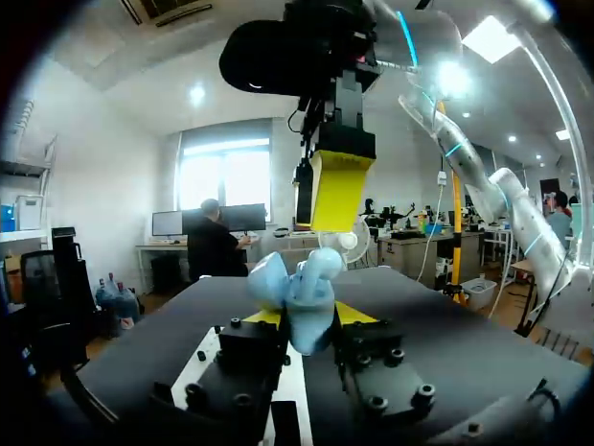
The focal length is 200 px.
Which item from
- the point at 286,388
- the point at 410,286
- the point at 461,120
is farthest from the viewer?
the point at 461,120

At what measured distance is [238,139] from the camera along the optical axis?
109.83 inches

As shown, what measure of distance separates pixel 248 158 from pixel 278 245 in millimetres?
1397

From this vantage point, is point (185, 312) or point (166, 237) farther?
point (166, 237)

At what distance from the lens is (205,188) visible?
2.88 meters

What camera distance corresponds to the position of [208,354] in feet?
0.74

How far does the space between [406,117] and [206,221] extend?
10.892ft

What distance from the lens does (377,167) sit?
8.982 feet

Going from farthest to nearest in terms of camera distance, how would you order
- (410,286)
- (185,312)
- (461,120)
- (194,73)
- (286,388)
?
(461,120)
(194,73)
(410,286)
(185,312)
(286,388)

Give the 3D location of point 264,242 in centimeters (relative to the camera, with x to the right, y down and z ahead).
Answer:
(-41.0, 24.3, 254.4)

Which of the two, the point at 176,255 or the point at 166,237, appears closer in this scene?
the point at 166,237

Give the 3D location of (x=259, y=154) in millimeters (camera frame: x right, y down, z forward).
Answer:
(-577, -1022, 2885)

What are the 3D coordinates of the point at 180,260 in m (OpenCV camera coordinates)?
(-1.778, 0.555, 2.669)

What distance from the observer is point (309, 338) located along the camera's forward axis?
0.09 m

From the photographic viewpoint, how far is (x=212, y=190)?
2.88 meters

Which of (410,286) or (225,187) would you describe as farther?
(225,187)

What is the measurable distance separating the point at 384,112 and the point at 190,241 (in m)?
3.18

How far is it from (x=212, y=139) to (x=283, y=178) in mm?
1341

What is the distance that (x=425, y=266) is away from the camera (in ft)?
4.81

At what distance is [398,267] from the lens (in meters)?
1.48

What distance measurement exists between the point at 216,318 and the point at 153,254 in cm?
283.6

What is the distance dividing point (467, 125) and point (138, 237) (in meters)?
5.45

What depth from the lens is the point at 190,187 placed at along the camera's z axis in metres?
2.87
